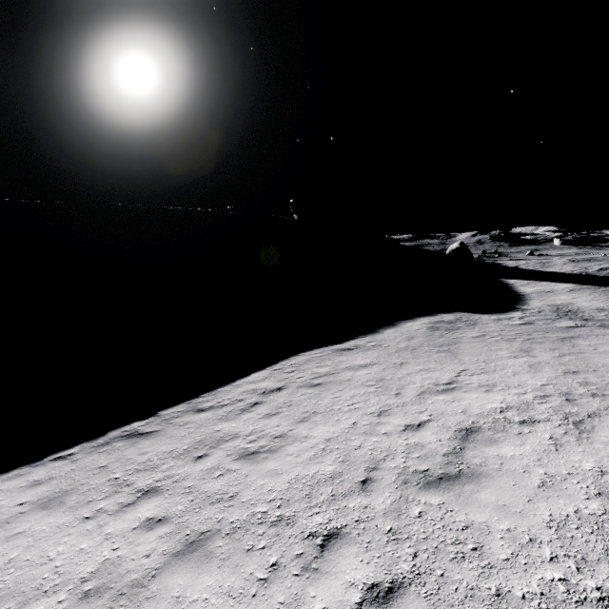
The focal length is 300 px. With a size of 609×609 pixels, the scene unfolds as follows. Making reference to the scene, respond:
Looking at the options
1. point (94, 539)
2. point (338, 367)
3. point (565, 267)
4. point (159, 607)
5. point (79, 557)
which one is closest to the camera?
point (159, 607)

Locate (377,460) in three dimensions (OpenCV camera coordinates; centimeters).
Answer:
(151, 324, 633)

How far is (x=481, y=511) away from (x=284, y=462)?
3777mm

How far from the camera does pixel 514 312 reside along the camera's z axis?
20266mm

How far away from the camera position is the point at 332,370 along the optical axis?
12.2m

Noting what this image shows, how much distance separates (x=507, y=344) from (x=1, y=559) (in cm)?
1596

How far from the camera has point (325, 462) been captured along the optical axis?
651cm

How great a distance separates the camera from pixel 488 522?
446 centimetres

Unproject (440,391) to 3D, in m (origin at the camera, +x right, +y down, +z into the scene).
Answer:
(4.08, 2.62, 9.16)

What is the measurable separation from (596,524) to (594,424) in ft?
10.4

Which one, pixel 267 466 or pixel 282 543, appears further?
pixel 267 466

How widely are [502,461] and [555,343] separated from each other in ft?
31.4

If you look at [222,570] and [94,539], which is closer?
[222,570]

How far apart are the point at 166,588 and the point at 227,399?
6.67 m

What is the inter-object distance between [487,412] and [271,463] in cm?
542

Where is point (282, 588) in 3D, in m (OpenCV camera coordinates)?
(-0.29, 3.71, 3.97)

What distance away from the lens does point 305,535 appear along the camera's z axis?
187 inches

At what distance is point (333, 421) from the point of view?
8.33m

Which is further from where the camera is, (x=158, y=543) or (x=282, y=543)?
(x=158, y=543)

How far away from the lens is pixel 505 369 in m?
10.2

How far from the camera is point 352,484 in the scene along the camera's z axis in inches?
225

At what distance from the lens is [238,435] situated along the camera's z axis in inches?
329

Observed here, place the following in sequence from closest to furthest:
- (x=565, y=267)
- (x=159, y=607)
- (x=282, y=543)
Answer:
1. (x=159, y=607)
2. (x=282, y=543)
3. (x=565, y=267)
